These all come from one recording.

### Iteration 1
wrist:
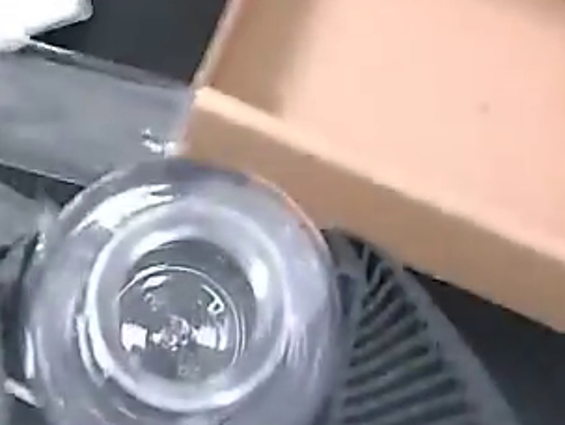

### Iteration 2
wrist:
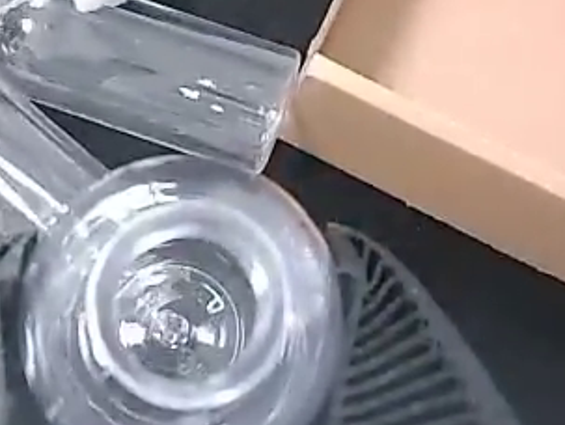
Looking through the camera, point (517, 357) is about 273 mm away.
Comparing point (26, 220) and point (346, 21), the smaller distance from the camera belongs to point (26, 220).
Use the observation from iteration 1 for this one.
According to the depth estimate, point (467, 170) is 312 mm from the camera.
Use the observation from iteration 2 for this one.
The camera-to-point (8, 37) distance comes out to 251 mm.
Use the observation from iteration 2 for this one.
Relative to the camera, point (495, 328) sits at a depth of 274 mm.
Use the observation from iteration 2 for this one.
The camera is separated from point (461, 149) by 231 mm.
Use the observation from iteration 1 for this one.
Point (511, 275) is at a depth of 274 mm.
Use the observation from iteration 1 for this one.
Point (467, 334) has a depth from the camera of 295 mm.
